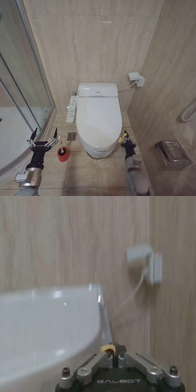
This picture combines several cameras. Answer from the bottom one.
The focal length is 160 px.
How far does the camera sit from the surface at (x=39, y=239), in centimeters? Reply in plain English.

The depth of the surface at (x=39, y=239) is 76.9 cm.

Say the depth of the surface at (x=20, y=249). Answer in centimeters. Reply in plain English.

In this image, the depth of the surface at (x=20, y=249) is roughly 77.1 cm.

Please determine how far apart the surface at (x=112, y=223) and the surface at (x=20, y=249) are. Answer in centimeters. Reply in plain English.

A string stretched from the surface at (x=112, y=223) to the surface at (x=20, y=249) would measure 44.2 cm.

